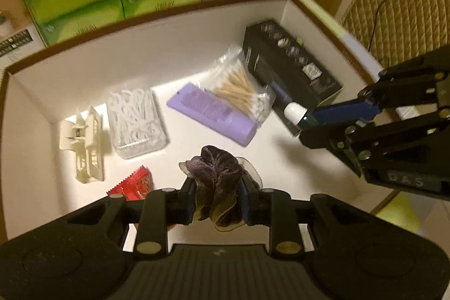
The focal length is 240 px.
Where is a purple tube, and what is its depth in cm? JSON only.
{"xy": [211, 113], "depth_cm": 27.3}
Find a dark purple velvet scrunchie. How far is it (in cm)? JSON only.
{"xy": [219, 174], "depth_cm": 14.3}
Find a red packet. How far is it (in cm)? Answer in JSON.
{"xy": [132, 183], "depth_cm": 22.8}
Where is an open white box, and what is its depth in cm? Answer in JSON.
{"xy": [25, 98], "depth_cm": 20.2}
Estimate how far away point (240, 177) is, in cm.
13.9
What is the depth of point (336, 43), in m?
0.222
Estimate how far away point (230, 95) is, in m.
0.288
